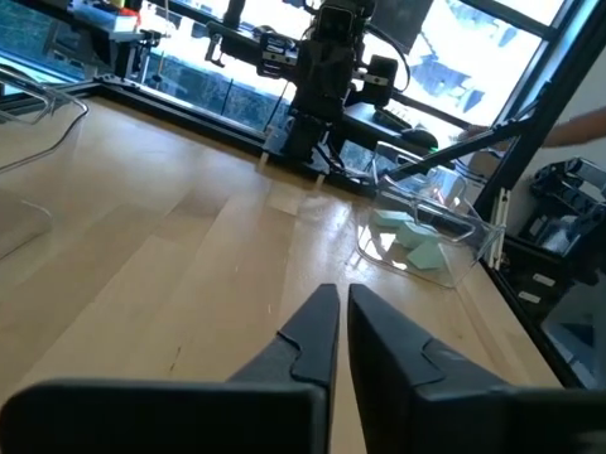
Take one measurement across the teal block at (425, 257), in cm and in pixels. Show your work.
True span ≈ 4.7 cm
Endpoints: (411, 263), (441, 251)
Span in the image = √((441 - 411)² + (263 - 251)²) = 32 px
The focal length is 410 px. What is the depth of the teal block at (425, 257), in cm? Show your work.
Distance from the camera = focal length · true span / span in the image = 410 · 4.7 / 32 = 60.2 cm
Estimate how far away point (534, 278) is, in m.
0.83
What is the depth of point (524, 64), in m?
3.24
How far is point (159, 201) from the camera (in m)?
0.47
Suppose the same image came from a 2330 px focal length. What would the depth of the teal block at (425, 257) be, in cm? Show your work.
Distance from the camera = focal length · true span / span in the image = 2330 · 4.7 / 32 = 342.2 cm
